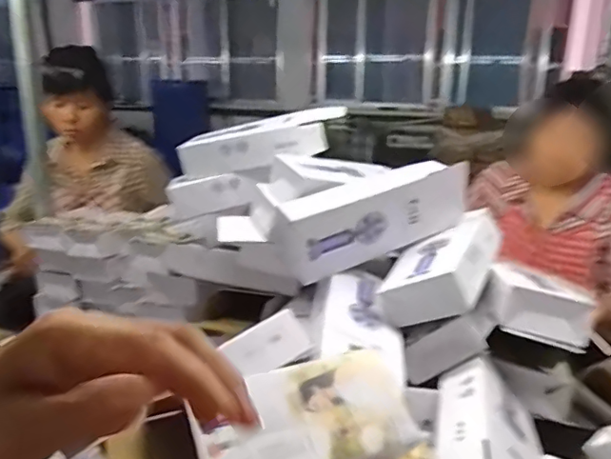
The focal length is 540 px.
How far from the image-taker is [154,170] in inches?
54.17

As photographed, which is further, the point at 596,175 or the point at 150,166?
the point at 150,166

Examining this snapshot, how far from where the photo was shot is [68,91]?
4.023 ft

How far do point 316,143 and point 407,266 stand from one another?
224mm

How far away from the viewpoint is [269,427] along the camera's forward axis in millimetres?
449

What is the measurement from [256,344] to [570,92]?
53.90 inches

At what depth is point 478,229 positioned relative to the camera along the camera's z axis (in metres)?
0.70

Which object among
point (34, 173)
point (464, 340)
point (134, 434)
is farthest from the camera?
point (34, 173)

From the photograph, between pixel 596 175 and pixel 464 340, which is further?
pixel 596 175

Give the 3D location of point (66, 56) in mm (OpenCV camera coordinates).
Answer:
(-536, -387, 1208)

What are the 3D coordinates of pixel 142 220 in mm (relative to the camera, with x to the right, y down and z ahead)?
(-320, -18, 1056)

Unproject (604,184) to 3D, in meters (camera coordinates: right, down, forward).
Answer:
(0.660, -0.100, 1.188)

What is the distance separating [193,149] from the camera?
2.661ft

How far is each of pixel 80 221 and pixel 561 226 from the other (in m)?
1.04

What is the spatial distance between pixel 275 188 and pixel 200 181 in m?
0.13

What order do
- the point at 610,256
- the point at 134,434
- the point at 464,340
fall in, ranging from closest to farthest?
the point at 134,434
the point at 464,340
the point at 610,256

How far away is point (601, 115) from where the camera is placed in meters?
1.56

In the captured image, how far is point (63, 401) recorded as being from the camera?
19.8cm

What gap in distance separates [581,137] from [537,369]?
0.73 metres

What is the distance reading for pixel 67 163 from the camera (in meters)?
1.32

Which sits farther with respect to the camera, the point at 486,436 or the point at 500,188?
the point at 500,188

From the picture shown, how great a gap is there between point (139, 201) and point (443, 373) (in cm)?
97.6

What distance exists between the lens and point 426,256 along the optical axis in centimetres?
68.0
